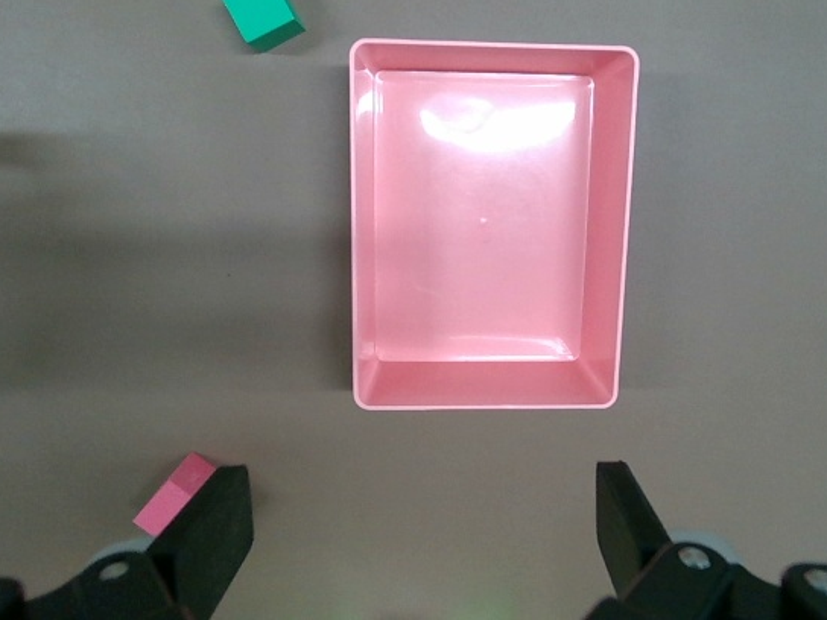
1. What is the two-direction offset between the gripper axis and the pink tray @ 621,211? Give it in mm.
You'd move 156 millimetres right and 58 millimetres up.
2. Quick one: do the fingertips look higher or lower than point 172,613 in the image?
The fingertips are higher in the image.
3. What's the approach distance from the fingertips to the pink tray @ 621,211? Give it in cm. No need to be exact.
37 centimetres in the pointing direction.
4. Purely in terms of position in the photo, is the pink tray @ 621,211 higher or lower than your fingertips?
In the photo, the pink tray @ 621,211 appears higher than the fingertips.
